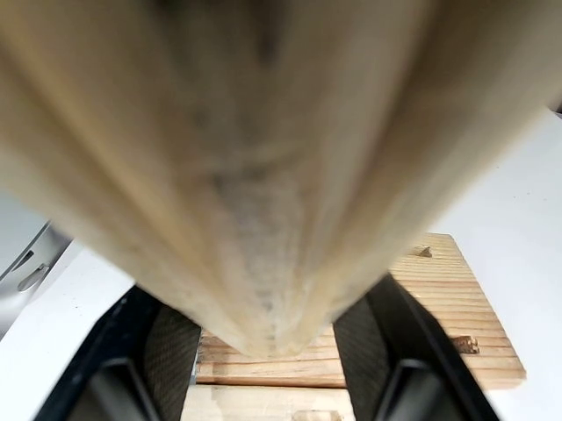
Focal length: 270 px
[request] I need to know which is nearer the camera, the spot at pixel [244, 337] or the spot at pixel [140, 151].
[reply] The spot at pixel [140, 151].
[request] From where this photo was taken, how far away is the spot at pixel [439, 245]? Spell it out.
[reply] Twenty centimetres.
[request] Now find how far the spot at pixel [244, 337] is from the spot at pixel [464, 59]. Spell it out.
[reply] Eight centimetres.
